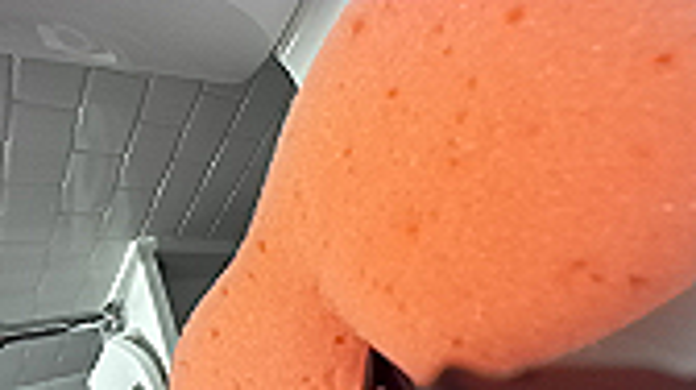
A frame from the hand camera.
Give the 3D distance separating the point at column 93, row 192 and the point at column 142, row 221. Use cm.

It comes to 13.5 cm.

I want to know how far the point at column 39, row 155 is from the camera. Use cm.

That's 56.7 cm.

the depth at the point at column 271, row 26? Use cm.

It's roughly 37.7 cm from the lens.

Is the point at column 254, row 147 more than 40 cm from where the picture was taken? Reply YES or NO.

YES.

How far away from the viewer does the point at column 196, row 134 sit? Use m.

Somewhere near 0.678 m.

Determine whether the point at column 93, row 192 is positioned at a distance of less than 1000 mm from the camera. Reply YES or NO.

YES.

